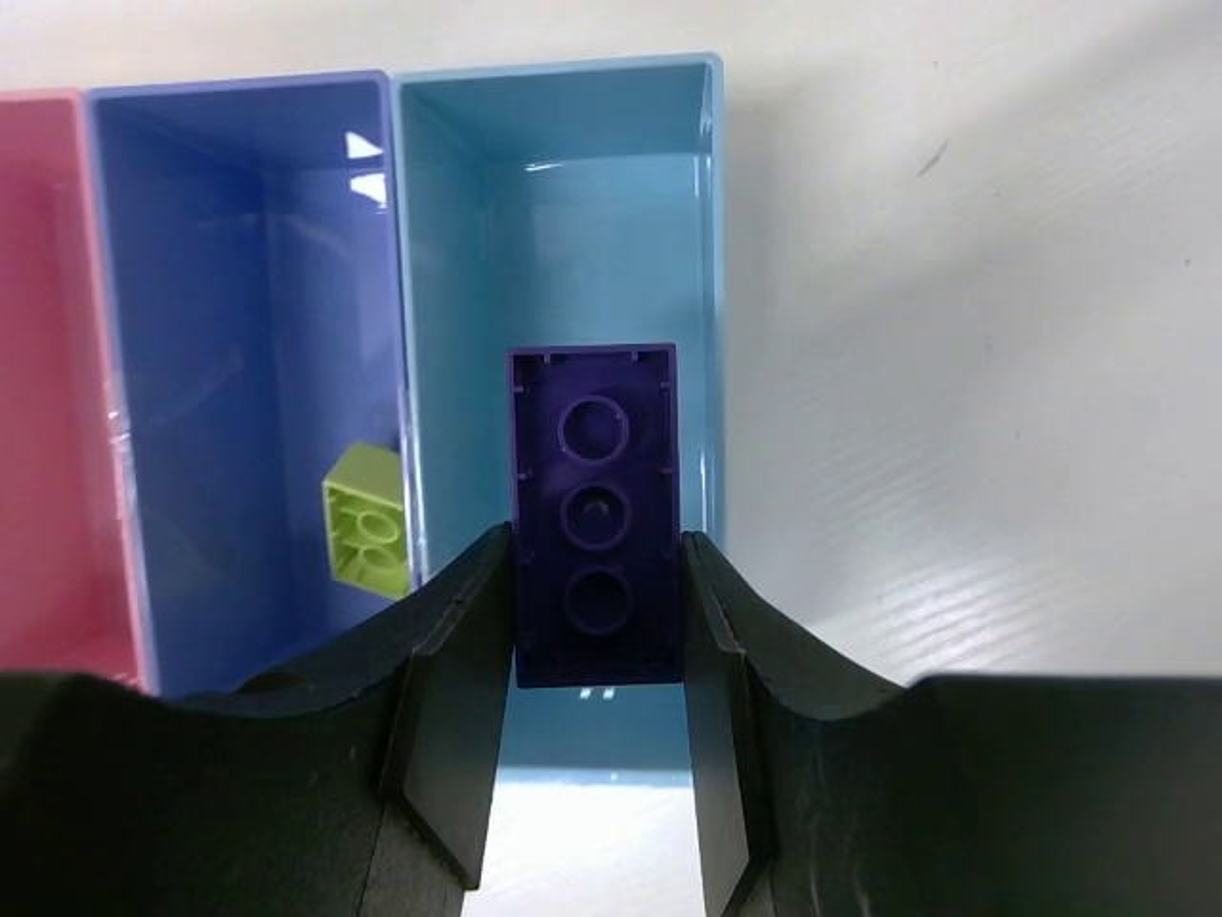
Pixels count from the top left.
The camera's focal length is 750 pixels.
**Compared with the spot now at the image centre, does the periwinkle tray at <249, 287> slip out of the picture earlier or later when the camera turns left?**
later

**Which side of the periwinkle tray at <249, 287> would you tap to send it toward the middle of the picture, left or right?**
left

